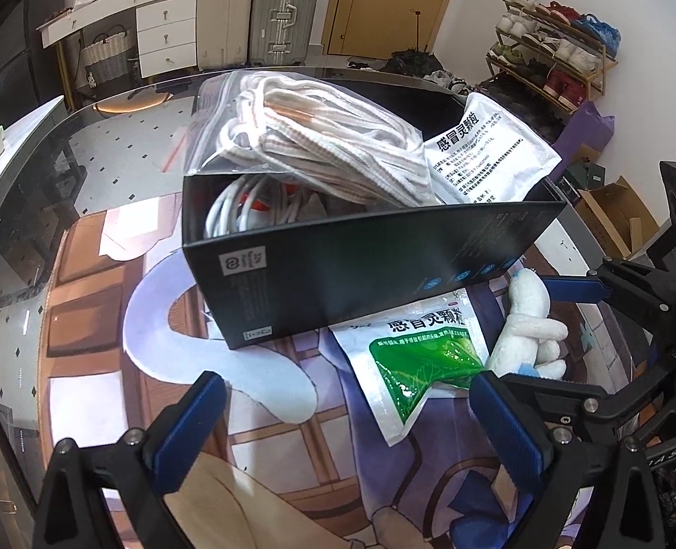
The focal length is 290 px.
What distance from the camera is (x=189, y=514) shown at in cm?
7.8

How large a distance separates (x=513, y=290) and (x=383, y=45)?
245.4 cm

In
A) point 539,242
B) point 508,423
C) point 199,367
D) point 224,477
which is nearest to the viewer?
point 508,423

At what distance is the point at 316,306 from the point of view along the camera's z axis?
11.5 cm

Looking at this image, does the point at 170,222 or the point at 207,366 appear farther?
the point at 170,222

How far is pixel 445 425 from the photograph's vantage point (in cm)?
11.9

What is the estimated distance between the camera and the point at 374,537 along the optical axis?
0.280 feet

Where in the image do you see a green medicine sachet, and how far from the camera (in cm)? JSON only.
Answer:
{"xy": [422, 367], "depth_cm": 11.8}

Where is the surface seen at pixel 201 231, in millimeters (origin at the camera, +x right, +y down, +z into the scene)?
(-42, -14, 83)

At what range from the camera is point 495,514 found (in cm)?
9.2

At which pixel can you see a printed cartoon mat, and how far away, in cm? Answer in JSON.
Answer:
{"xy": [279, 447], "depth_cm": 10.4}

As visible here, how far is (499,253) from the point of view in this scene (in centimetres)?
13.8

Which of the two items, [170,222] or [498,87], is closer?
[170,222]

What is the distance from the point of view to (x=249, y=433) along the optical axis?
105 mm

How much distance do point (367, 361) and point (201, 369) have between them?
0.075 m

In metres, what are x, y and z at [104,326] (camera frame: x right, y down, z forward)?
(-0.123, 0.025, 0.116)

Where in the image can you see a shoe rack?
(555, 43)

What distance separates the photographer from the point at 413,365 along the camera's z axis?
0.388ft

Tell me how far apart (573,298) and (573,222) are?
18.4cm

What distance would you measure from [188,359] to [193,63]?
5.957 feet
